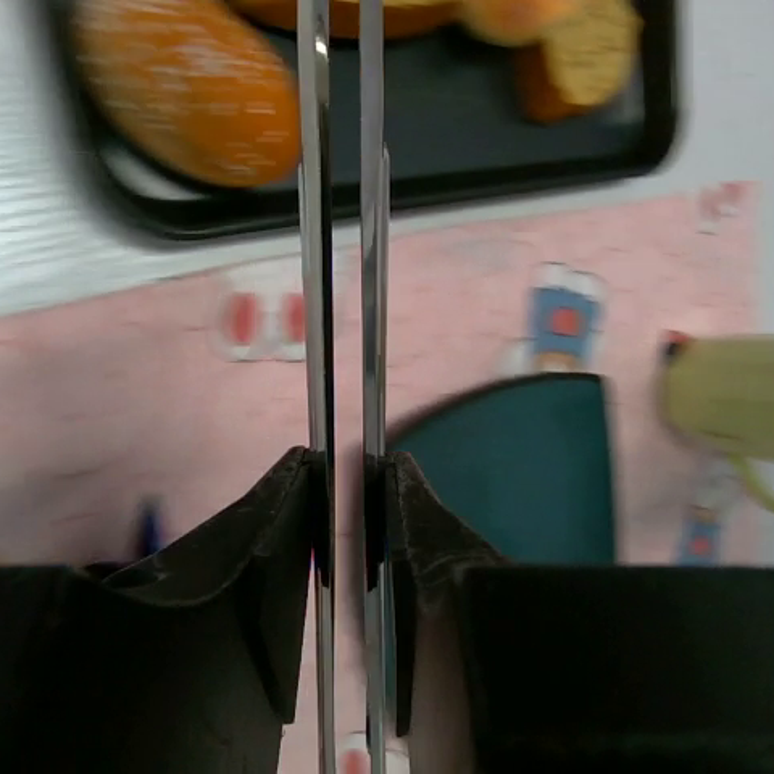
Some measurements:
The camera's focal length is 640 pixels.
**Check: the bread near (179, 73) lies to the left of the end effector? Answer yes or no.**
Yes

**What's the approach distance from the fingertips to the bread near (179, 73)? In centimeters, please. Round it. Just the number.**
13

